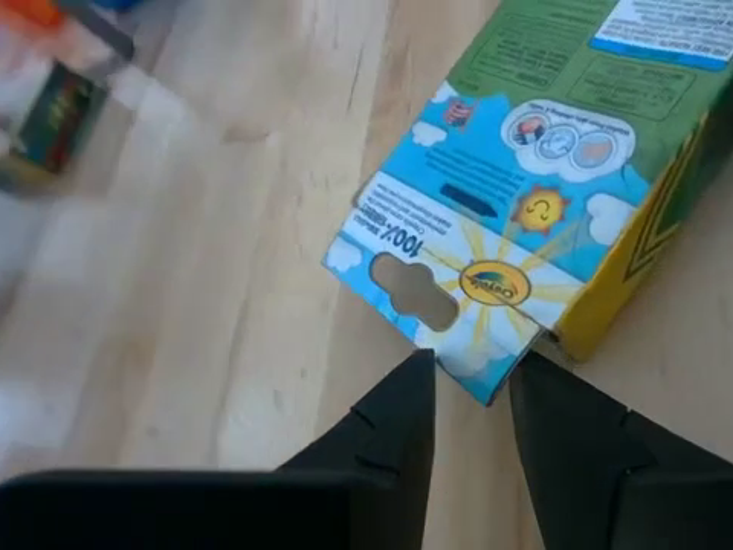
What's the left-right separation from the fingertips to the green-and-yellow cardboard crayon box at (548, 170)?
0.017 metres right

Find the depth of the green-and-yellow cardboard crayon box at (548, 170).
[a] 0.110 metres
[b] 0.055 metres
[c] 0.219 metres
[d] 0.435 metres
[a]

For the green-and-yellow cardboard crayon box at (548, 170), give the up-or-down offset from the gripper's boresight in the wrist image.
[a] 0.041 metres up
[b] 0.041 metres down
[a]

